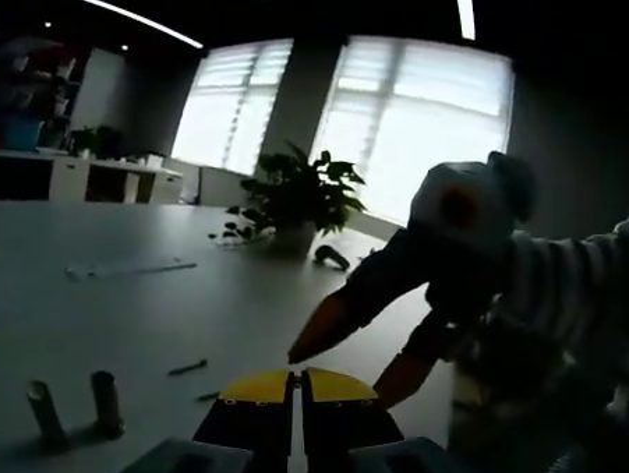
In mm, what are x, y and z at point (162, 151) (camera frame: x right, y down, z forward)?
(-2331, -1335, 4021)

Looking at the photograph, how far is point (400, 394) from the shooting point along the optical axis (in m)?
0.150

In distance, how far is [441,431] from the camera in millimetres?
291

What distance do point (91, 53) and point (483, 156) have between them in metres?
5.782

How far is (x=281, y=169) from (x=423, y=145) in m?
1.864

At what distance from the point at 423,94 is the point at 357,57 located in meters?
0.807

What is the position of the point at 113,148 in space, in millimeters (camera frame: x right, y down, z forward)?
(-2451, -1104, 2921)

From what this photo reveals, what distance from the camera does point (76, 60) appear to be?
3.013 meters

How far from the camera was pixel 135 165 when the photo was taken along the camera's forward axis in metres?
2.822

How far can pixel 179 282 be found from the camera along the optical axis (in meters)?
0.510

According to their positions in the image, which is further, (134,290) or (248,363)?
(134,290)

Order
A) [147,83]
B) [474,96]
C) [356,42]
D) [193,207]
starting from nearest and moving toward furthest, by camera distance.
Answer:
1. [193,207]
2. [474,96]
3. [356,42]
4. [147,83]

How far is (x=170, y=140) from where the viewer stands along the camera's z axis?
3931 millimetres

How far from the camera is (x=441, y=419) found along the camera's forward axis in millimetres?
319

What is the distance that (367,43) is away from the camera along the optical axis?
2559mm

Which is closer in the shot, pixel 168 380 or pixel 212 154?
pixel 168 380

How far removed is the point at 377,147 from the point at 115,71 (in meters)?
4.698

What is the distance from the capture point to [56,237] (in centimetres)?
47.1

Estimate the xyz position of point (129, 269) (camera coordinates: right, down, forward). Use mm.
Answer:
(-350, 63, 479)

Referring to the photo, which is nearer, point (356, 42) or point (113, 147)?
point (356, 42)

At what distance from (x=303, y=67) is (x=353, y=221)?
1.761 meters

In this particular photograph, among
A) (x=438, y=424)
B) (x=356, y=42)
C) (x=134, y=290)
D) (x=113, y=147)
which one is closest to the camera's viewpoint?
(x=438, y=424)

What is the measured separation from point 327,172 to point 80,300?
31.10 inches
